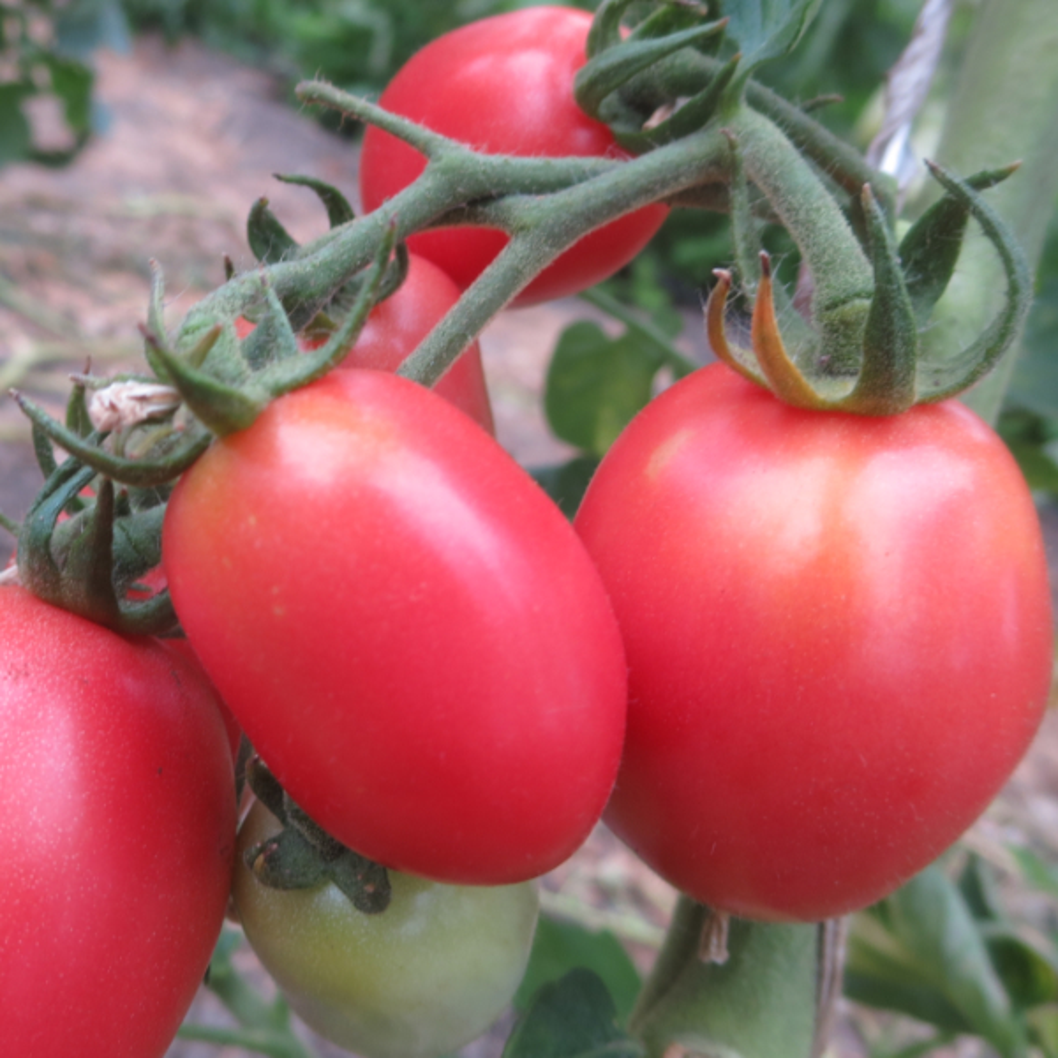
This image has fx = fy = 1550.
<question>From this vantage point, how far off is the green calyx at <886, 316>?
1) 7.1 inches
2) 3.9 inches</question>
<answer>1</answer>
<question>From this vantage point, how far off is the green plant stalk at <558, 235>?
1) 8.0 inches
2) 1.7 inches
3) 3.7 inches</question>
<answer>1</answer>
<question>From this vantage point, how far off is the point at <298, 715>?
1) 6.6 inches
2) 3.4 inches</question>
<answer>1</answer>
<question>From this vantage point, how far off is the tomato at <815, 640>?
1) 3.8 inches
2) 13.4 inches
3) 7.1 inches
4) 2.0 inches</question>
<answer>3</answer>
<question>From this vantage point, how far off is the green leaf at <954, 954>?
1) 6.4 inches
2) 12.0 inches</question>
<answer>2</answer>
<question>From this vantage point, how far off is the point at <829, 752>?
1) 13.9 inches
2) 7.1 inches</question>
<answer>2</answer>
